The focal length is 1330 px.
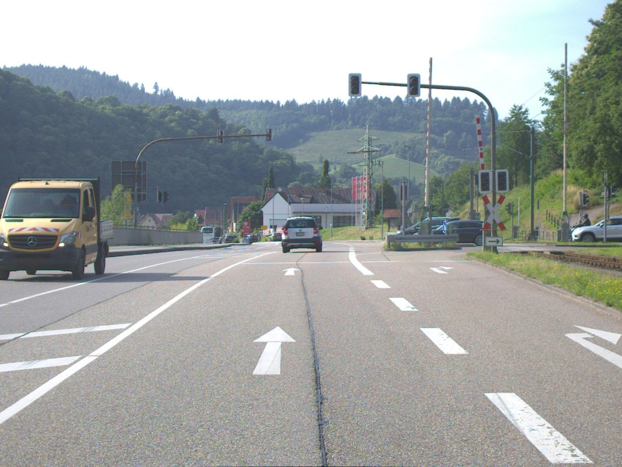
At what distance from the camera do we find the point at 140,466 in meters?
7.68

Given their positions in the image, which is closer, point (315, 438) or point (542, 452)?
point (542, 452)

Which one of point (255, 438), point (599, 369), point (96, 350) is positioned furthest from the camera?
point (96, 350)

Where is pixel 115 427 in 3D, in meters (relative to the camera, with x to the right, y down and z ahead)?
(-1.33, 1.31, 9.06)

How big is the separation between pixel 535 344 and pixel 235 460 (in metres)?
7.12

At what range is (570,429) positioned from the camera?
9.16 m

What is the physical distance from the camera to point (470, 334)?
15889 mm

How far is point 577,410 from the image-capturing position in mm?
9853

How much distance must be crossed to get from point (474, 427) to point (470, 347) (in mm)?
5176

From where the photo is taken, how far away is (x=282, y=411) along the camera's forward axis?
984 centimetres

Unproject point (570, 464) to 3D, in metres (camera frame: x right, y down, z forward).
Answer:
(1.54, 1.35, 7.89)

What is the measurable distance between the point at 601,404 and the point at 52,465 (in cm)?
448

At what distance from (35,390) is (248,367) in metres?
2.38

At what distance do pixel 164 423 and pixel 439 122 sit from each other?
5356cm

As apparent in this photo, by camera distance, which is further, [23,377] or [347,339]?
[347,339]

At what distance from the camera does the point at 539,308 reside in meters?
19.7

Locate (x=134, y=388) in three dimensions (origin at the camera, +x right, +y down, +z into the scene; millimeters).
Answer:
(-1463, 1278, 11061)

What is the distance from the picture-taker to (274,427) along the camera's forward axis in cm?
920

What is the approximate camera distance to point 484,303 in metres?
20.8

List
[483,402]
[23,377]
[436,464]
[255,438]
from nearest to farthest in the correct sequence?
[436,464] → [255,438] → [483,402] → [23,377]

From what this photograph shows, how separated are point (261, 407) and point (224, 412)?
35 cm

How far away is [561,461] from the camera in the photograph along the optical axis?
26.2ft

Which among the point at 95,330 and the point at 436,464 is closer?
the point at 436,464
